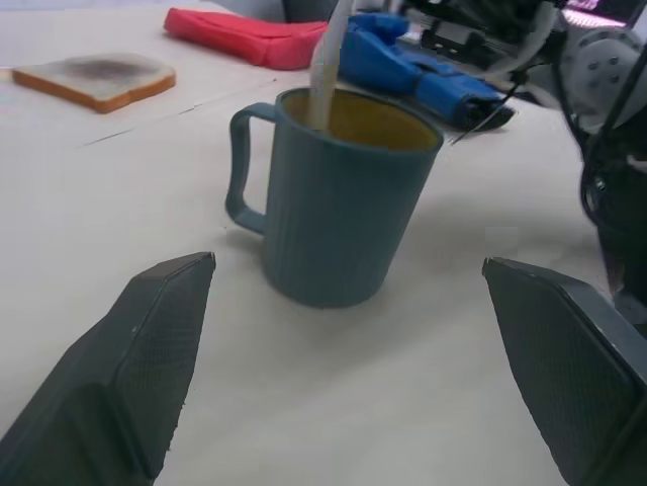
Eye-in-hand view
Question: depth of the spot at (273,43)
In cm, please.
Answer: 54.0 centimetres

Question: what depth is the spot at (366,336) at
In cm, please.
Answer: 20.3 centimetres

Question: Distance of the spot at (248,211) from the lens, in cm?
Answer: 23.6 centimetres

Question: Compared with the spot at (429,393), is the spot at (502,136) closer to the camera? Return a boolean.
Answer: False

Question: Distance, the spot at (429,393) to the spot at (446,409), in cm?
Answer: 1.0 centimetres

